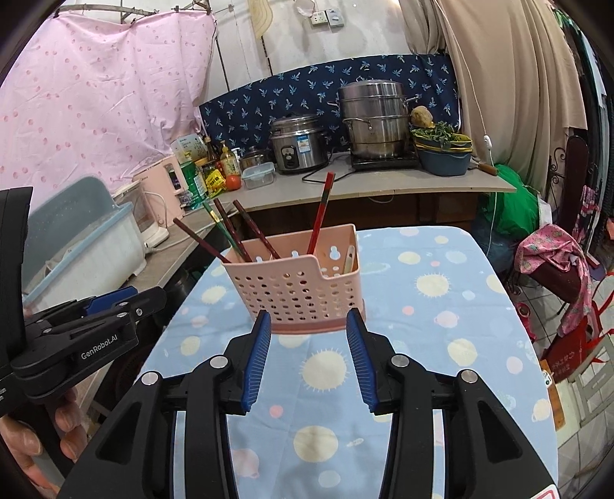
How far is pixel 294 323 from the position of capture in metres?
0.359

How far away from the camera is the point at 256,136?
121.8 centimetres

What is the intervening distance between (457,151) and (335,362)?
774mm

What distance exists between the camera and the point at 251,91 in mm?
1035

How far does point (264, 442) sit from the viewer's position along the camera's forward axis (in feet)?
0.748

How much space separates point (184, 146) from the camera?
1053 millimetres

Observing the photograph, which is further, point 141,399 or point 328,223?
point 328,223

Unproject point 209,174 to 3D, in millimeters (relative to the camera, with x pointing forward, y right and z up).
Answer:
(1070, -499, 419)

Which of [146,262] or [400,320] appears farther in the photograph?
[146,262]

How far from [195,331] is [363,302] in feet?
1.057

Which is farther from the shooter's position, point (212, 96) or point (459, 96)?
point (212, 96)

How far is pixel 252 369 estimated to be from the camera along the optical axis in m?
0.080

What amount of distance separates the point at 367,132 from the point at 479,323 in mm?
767

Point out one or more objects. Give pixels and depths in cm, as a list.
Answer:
- pale spoon (348,259): 34.4 cm

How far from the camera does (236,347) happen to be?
0.294 feet

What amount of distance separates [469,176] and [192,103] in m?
1.409

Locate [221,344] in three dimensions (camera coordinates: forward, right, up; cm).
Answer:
(37.8, -15.3, -15.2)

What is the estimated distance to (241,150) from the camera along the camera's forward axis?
4.255 ft
